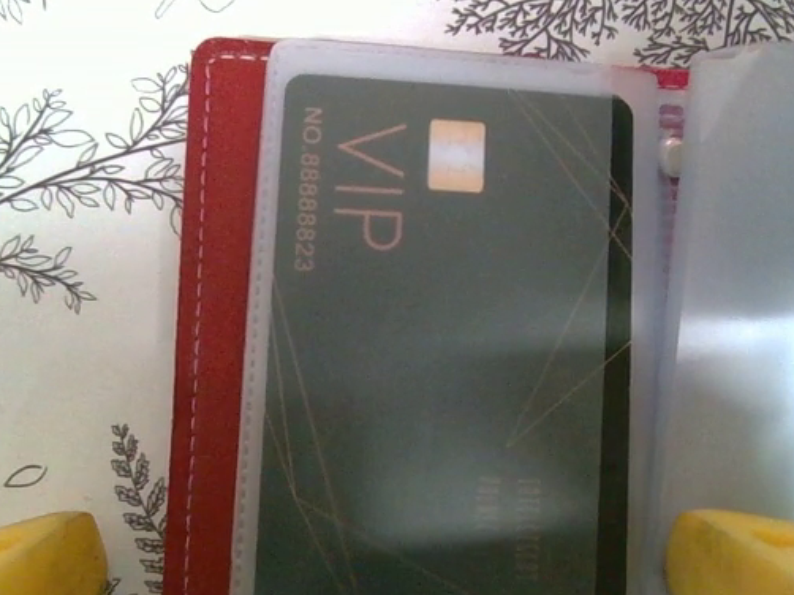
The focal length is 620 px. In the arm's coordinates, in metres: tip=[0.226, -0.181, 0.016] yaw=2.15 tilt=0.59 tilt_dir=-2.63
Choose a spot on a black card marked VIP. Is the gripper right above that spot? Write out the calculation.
Black card marked VIP: at (440, 372)
Where the gripper would land: (407, 536)
Gap right in the image ≈ 0.005 m
Gap up in the image ≈ 0.024 m
Image right, in the arm's axes = (cos(yaw), sin(yaw)) = (cos(2.15), sin(2.15)) = (-0.547, 0.837)
Image up, in the arm's axes = (-sin(yaw), cos(yaw)) = (-0.837, -0.547)
Move = gap right × image right + gap up × image up = 0.005 × (-0.547, 0.837) + 0.024 × (-0.837, -0.547) = (-0.023, -0.009) m
Target = tip + move = (0.226, -0.181) + (-0.023, -0.009) = (0.203, -0.190) m
Length of the move = √((-0.023)² + (-0.009)²) = 0.025 m
Lined up (within 0.02 m)? 0.025 ≥ 0.02, so no
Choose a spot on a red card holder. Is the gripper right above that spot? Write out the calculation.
Red card holder: at (196, 407)
Where the gripper would land: (407, 536)
Gap right in the image ≈ -0.033 m
Gap up in the image ≈ 0.019 m
Image right, in the arm's axes = (cos(yaw), sin(yaw)) = (cos(2.15), sin(2.15)) = (-0.547, 0.837)
Image up, in the arm's axes = (-sin(yaw), cos(yaw)) = (-0.837, -0.547)
Move = gap right × image right + gap up × image up = -0.033 × (-0.547, 0.837) + 0.019 × (-0.837, -0.547) = (0.002, -0.038) m
Target = tip + move = (0.226, -0.181) + (0.002, -0.038) = (0.228, -0.219) m
Length of the move = √(0.002² + (-0.038)²) = 0.038 m
Lined up (within 0.02 m)? 0.038 ≥ 0.02, so no
